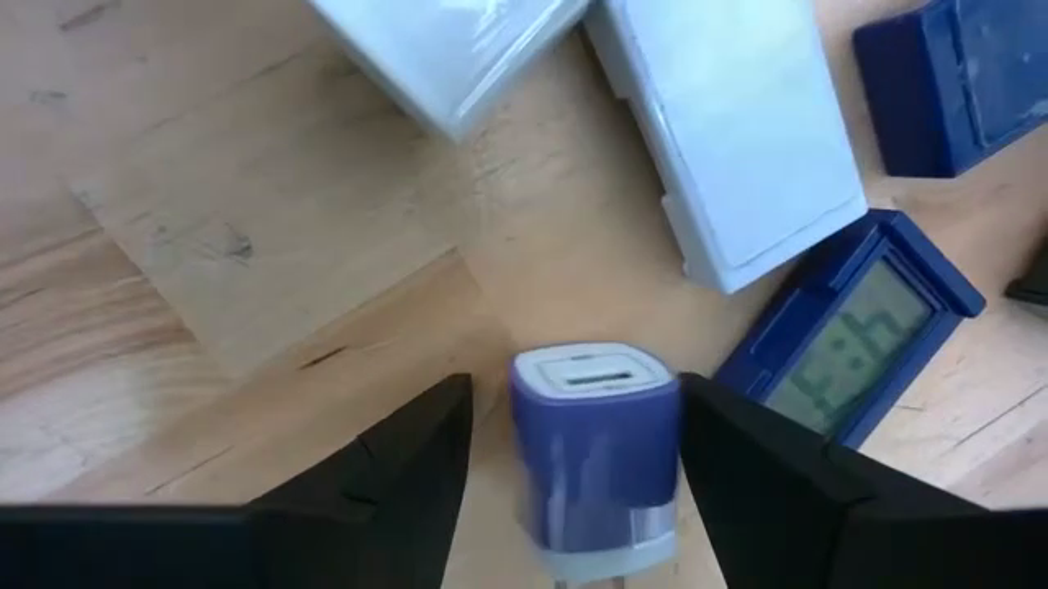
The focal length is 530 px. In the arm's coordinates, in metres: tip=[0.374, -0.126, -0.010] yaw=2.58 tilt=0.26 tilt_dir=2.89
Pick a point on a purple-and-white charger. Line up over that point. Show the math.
Purple-and-white charger: pixel (595, 442)
Where the gripper would land: (577, 391)
Error right in the image: about -0.005 m, ignoring height (the point only appears right of the landing spot because of the viewpoint)
Error up in the image: about 0.002 m
Image right, in the arm's axes = (cos(yaw), sin(yaw)) = (cos(2.58), sin(2.58)) = (-0.846, 0.533)
Image up, in the arm's axes = (-sin(yaw), cos(yaw)) = (-0.533, -0.846)
Move = error right * image right + error up * image up = -0.005 * (-0.846, 0.533) + 0.002 * (-0.533, -0.846) = (0.003, -0.004) m
Goal = tip + move = (0.374, -0.126) + (0.003, -0.004) = (0.377, -0.130) m
Length of the move = sqrt(0.003^2 + (-0.004)^2) = 0.005 m
Lined up before the move (within 0.02 m)? 0.005 < 0.02, so yes
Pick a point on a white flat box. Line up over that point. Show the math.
White flat box: pixel (726, 123)
Where the gripper would land: (577, 391)
Error right in the image: about 0.022 m
Error up in the image: about 0.052 m
Image right, in the arm's axes = (cos(yaw), sin(yaw)) = (cos(2.58), sin(2.58)) = (-0.846, 0.533)
Image up, in the arm's axes = (-sin(yaw), cos(yaw)) = (-0.533, -0.846)
Move = error right * image right + error up * image up = 0.022 * (-0.846, 0.533) + 0.052 * (-0.533, -0.846) = (-0.046, -0.032) m
Goal = tip + move = (0.374, -0.126) + (-0.046, -0.032) = (0.328, -0.158) m
Length of the move = sqrt((-0.046)^2 + (-0.032)^2) = 0.056 m
Lined up before the move (within 0.02 m)? 0.056 >= 0.02, so no
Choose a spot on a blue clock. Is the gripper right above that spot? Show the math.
Blue clock: pixel (849, 344)
Where the gripper would land: (577, 391)
Error right in the image: about 0.058 m
Error up in the image: about 0.008 m
Image right, in the arm's axes = (cos(yaw), sin(yaw)) = (cos(2.58), sin(2.58)) = (-0.846, 0.533)
Image up, in the arm's axes = (-sin(yaw), cos(yaw)) = (-0.533, -0.846)
Move = error right * image right + error up * image up = 0.058 * (-0.846, 0.533) + 0.008 * (-0.533, -0.846) = (-0.053, 0.024) m
Goal = tip + move = (0.374, -0.126) + (-0.053, 0.024) = (0.321, -0.102) m
Length of the move = sqrt((-0.053)^2 + 0.024^2) = 0.058 m
Lined up (within 0.02 m)? 0.058 >= 0.02, so no
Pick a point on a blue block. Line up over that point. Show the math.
Blue block: pixel (966, 80)
Where the gripper would land: (577, 391)
Error right in the image: about 0.072 m
Error up in the image: about 0.060 m
Image right, in the arm's axes = (cos(yaw), sin(yaw)) = (cos(2.58), sin(2.58)) = (-0.846, 0.533)
Image up, in the arm's axes = (-sin(yaw), cos(yaw)) = (-0.533, -0.846)
Move = error right * image right + error up * image up = 0.072 * (-0.846, 0.533) + 0.060 * (-0.533, -0.846) = (-0.093, -0.012) m
Goal = tip + move = (0.374, -0.126) + (-0.093, -0.012) = (0.281, -0.138) m
Length of the move = sqrt((-0.093)^2 + (-0.012)^2) = 0.094 m
Lined up before the move (within 0.02 m)? 0.094 >= 0.02, so no
